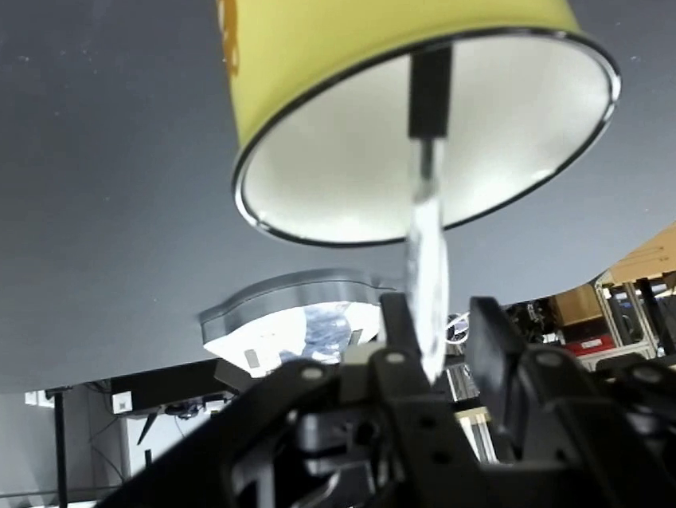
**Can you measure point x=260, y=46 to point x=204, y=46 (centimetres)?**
9.5

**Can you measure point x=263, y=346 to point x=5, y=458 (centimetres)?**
222.2

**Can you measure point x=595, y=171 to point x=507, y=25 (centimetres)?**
31.2

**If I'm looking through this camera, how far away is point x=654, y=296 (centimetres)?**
312.0

